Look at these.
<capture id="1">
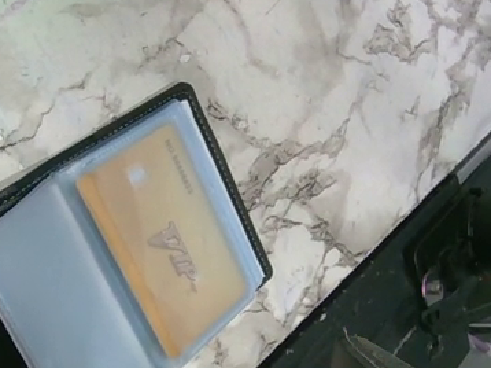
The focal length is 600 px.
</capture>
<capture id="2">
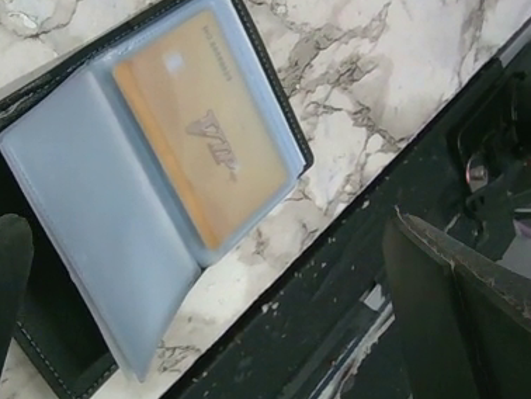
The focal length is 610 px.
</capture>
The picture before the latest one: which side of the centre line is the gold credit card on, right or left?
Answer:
Left.
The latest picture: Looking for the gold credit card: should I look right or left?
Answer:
Left.
